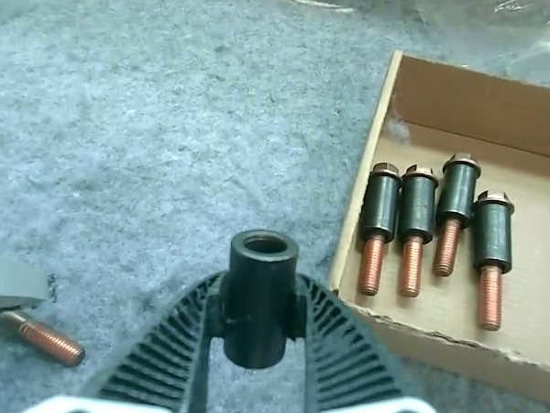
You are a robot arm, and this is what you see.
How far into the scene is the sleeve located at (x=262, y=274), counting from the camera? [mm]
111 mm
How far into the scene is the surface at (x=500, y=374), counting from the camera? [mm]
168 mm
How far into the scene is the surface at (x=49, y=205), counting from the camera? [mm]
231 mm
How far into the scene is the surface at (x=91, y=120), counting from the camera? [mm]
264 mm
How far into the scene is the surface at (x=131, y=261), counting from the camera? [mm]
213 mm
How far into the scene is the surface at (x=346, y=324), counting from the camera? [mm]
101 mm
